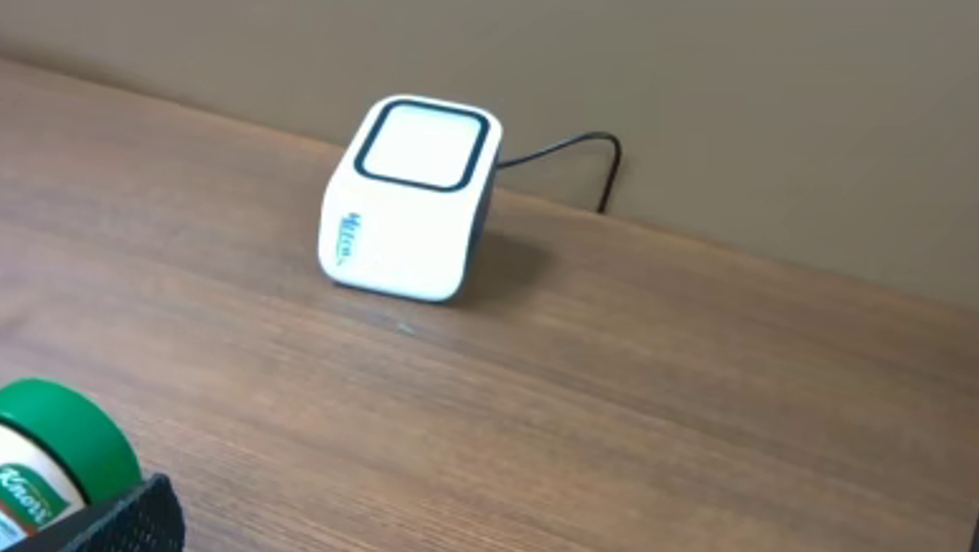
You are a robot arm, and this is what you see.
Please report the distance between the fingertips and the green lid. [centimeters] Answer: 25.6 centimetres
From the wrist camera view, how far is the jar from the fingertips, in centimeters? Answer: 24.1 centimetres
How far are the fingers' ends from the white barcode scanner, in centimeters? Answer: 41.7 centimetres
